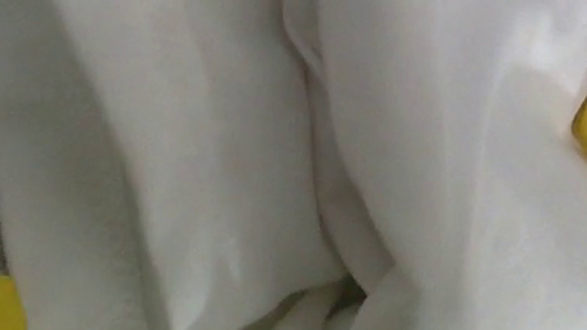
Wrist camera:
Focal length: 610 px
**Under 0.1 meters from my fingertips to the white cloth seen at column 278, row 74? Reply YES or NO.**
YES

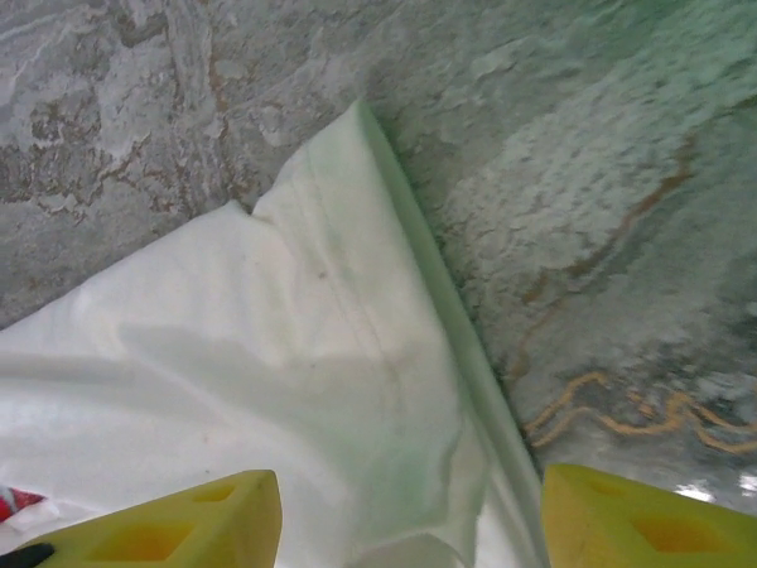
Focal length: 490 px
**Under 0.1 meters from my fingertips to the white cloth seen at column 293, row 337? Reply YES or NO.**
YES

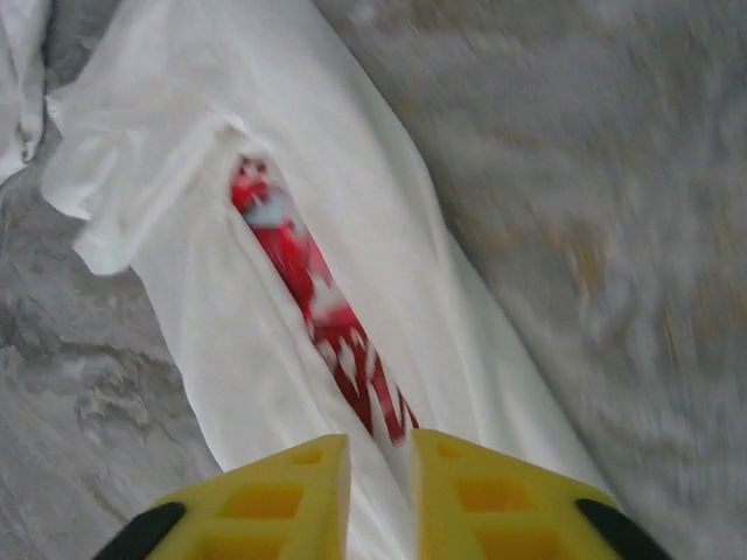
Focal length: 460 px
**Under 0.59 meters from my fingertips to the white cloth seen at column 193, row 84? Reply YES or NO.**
YES

